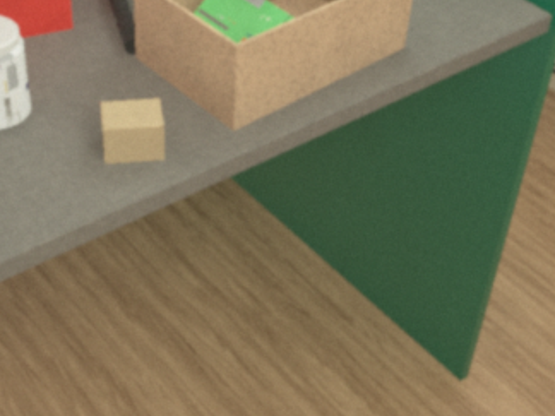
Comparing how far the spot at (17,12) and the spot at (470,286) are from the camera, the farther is the spot at (470,286).
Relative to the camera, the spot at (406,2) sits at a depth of 1.37 m.
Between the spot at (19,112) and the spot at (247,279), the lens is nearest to the spot at (19,112).
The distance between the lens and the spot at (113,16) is 1.43 m.
